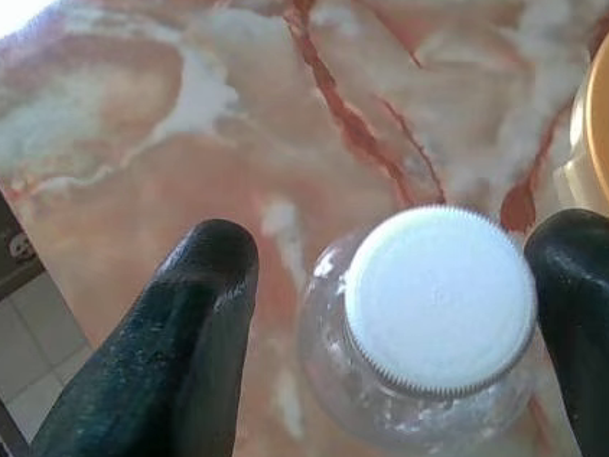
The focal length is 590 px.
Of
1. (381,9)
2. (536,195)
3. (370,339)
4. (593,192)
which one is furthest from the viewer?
(381,9)

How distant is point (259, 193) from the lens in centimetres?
23.8

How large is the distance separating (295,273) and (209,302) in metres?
0.146

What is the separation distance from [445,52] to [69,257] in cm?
17.7

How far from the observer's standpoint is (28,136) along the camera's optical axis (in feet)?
0.852

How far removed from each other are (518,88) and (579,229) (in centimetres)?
16.8

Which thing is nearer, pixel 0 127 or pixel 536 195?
pixel 536 195

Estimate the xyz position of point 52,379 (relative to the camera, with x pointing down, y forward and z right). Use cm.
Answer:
(23.4, 94.1, -38.7)

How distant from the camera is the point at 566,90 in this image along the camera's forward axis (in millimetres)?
237

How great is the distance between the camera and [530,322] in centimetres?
7.8

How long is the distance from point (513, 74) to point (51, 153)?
199mm

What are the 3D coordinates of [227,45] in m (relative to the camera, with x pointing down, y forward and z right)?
(-0.081, 0.263, -0.034)

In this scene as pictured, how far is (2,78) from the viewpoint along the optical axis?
27.1cm

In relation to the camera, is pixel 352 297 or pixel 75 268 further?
pixel 75 268

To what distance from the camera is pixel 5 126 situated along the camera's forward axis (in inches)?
10.35

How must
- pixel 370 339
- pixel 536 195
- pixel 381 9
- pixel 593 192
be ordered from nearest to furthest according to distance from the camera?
1. pixel 370 339
2. pixel 593 192
3. pixel 536 195
4. pixel 381 9

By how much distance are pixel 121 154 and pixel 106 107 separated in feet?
0.082

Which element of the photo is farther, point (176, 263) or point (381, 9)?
point (381, 9)

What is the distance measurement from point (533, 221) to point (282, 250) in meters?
0.098

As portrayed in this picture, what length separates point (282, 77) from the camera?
0.834 feet

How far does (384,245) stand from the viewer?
0.085 meters

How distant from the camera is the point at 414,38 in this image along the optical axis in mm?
253

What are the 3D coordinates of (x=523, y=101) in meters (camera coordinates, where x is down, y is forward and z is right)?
(-0.053, 0.238, 0.092)
